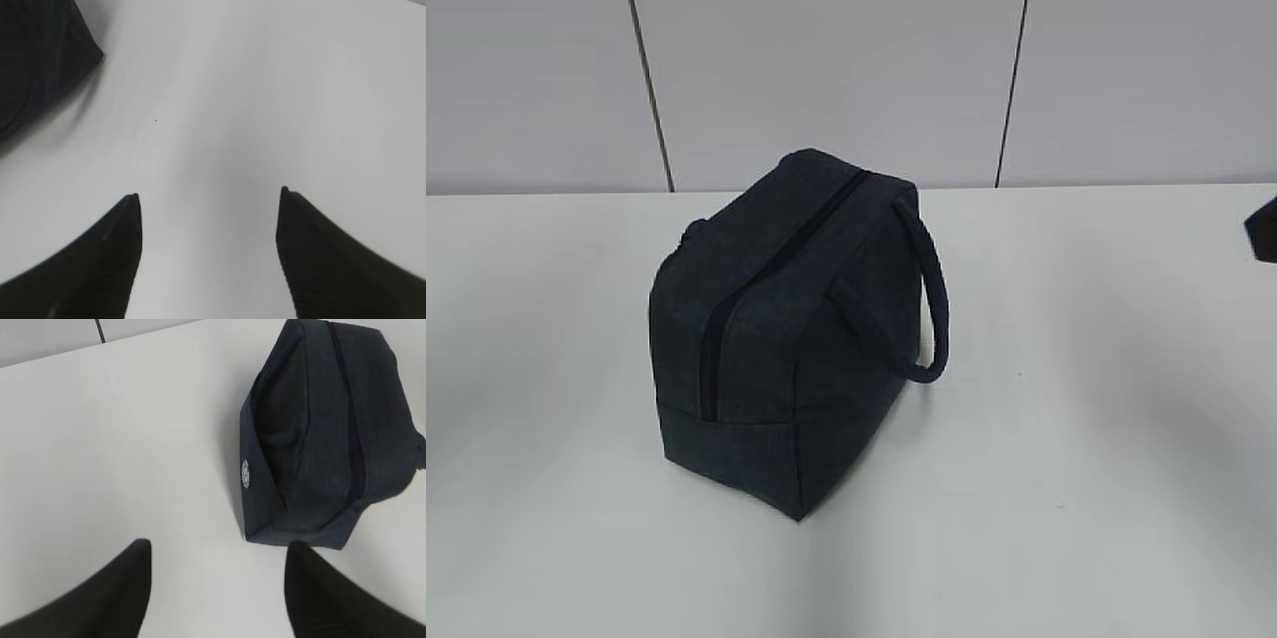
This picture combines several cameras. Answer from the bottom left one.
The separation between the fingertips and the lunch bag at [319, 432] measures 19 cm.
